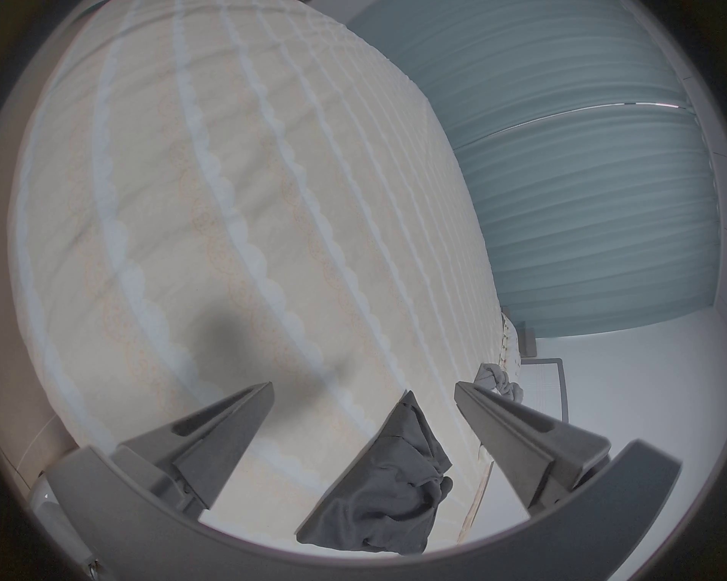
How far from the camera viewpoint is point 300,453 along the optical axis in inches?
5.05

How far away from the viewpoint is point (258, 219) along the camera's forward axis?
13.6 centimetres

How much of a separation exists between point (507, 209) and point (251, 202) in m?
1.597

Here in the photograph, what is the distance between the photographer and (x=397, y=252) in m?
0.273

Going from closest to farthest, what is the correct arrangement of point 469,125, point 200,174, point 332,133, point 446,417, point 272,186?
1. point 200,174
2. point 272,186
3. point 332,133
4. point 446,417
5. point 469,125

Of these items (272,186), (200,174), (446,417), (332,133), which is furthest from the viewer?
(446,417)

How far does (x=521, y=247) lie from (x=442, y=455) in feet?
4.977

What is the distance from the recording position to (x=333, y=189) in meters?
0.199

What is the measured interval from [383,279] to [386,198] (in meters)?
0.126

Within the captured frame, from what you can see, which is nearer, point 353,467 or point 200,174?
point 200,174

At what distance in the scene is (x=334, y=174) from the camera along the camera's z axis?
0.202 m

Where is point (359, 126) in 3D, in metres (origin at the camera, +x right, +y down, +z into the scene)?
(-0.006, -0.254, 0.252)

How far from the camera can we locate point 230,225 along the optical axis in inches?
4.72

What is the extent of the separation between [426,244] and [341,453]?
0.341 m

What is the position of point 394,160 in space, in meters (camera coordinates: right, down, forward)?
(0.056, -0.235, 0.317)

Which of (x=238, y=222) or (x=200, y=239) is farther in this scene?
(x=238, y=222)

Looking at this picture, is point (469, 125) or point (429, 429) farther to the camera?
point (469, 125)

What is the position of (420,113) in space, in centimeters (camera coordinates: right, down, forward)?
(22.1, -68.1, 58.4)

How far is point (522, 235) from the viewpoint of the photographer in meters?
1.171

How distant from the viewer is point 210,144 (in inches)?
4.23

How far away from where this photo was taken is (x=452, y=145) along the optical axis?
45.20 inches

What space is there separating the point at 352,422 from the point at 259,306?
0.466ft

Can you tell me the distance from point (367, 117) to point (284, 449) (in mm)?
457
